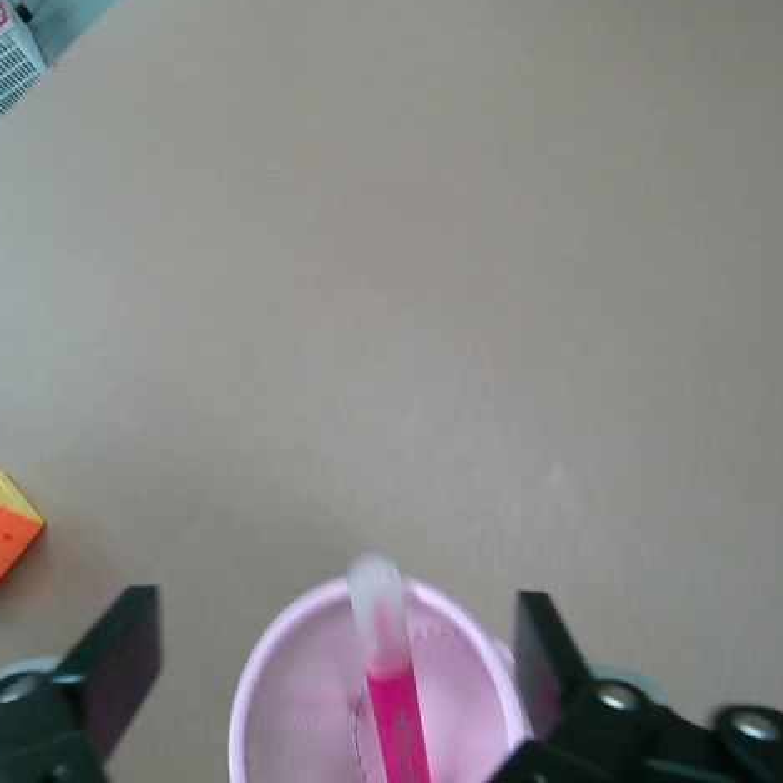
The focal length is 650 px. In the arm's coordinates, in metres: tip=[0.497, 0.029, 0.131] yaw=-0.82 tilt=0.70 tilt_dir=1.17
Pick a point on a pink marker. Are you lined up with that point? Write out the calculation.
Pink marker: at (391, 693)
Spot straight below the gripper: (385, 654)
Error right in the picture ≈ -0.002 m
Error up in the picture ≈ -0.009 m
Picture right, in the arm's axes = (cos(yaw), sin(yaw)) = (cos(-0.82), sin(-0.82)) = (0.682, -0.731)
Picture up, in the arm's axes = (-sin(yaw), cos(yaw)) = (0.731, 0.682)
Move = error right · picture right + error up · picture up = -0.002 · (0.682, -0.731) + (-0.009) · (0.731, 0.682) = (-0.008, -0.005) m
Goal = tip + move = (0.497, 0.029) + (-0.008, -0.005) = (0.489, 0.024) m
Length of the move = √((-0.008)² + (-0.005)²) = 0.009 m
Lined up (within 0.02 m)? 0.009 < 0.02, so yes
